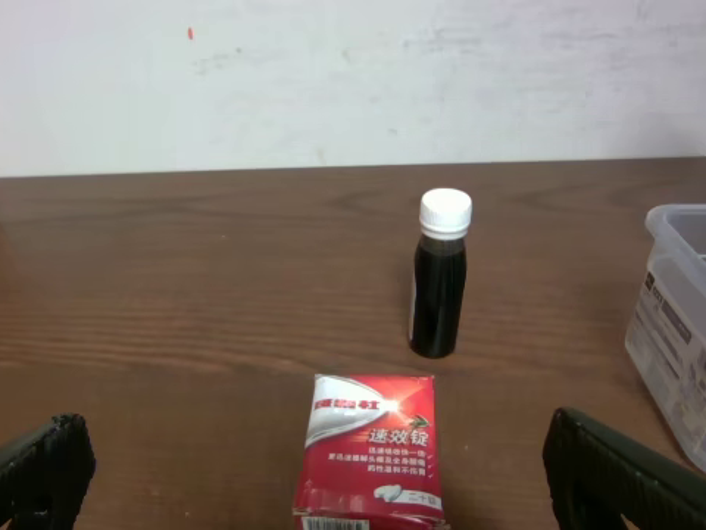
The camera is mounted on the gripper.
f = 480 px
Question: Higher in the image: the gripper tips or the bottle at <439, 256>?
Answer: the bottle at <439, 256>

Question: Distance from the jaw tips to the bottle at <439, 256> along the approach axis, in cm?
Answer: 19.2 cm

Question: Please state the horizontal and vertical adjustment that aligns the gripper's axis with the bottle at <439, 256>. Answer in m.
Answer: right 0.081 m; down 0.050 m

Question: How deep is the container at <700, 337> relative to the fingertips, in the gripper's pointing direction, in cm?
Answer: 11.9 cm

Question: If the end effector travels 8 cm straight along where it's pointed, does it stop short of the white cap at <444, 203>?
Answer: yes

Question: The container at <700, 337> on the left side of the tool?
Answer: no

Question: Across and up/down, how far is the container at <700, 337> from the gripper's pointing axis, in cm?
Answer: right 19.1 cm; down 5.9 cm

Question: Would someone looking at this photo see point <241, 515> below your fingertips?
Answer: yes

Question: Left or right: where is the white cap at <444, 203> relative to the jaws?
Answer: right

